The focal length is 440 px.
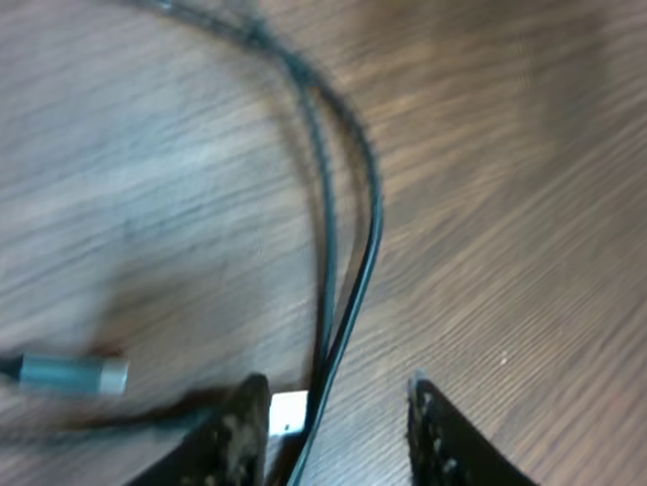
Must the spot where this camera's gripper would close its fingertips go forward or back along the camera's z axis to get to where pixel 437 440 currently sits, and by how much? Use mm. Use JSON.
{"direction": "back", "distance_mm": 28}

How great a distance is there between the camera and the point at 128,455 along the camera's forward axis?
143 mm

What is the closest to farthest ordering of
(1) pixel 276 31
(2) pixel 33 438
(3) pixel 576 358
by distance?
1. (2) pixel 33 438
2. (1) pixel 276 31
3. (3) pixel 576 358

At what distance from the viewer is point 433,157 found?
0.189m

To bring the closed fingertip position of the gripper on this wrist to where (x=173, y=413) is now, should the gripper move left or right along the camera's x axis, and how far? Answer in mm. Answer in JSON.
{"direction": "left", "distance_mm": 54}

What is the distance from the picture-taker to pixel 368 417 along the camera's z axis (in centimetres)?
17.0

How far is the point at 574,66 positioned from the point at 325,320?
0.186 meters

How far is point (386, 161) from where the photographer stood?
18.1 cm

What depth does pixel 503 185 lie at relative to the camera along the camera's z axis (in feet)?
0.656

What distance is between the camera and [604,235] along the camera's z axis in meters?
0.219

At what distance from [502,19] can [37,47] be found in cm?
19.5

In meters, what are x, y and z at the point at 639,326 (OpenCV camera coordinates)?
(0.169, 0.044, 0.223)

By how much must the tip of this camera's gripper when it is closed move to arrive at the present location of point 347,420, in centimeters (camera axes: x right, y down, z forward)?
(0.5, 3.4, 7.2)

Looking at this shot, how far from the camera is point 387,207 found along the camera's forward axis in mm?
179

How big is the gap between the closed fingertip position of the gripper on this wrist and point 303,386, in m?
0.071

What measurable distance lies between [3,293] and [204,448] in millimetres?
108

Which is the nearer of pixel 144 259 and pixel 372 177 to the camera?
pixel 144 259

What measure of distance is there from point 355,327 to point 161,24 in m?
0.131

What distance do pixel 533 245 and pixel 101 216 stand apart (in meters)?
0.182

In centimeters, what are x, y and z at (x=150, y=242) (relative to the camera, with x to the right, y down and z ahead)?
(-5.8, 0.0, 15.0)

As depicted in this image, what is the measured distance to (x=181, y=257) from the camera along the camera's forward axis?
0.500ft

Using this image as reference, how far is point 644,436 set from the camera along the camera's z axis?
21.8 centimetres

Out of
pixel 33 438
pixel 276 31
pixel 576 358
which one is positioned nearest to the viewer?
pixel 33 438

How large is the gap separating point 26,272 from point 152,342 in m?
0.043

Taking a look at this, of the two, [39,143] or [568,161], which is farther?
[568,161]

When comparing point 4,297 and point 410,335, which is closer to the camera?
point 4,297

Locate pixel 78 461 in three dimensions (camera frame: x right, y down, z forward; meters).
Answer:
(-0.076, 0.068, 0.138)
